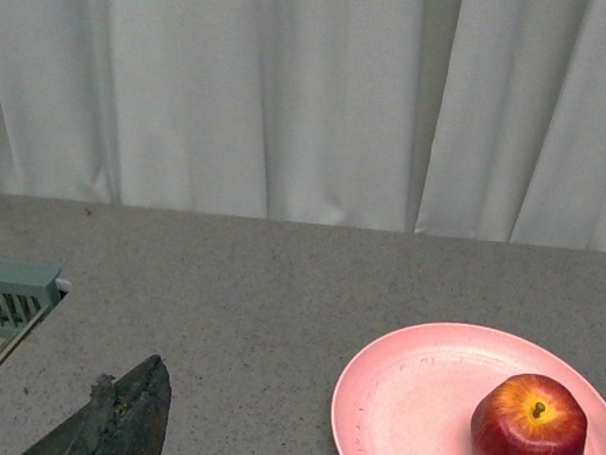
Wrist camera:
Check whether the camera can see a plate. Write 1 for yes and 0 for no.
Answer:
1
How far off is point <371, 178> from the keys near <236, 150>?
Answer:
The camera can't see the keys from here.
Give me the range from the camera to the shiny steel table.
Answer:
This photo doesn't show any shiny steel table.
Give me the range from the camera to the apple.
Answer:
~341 mm
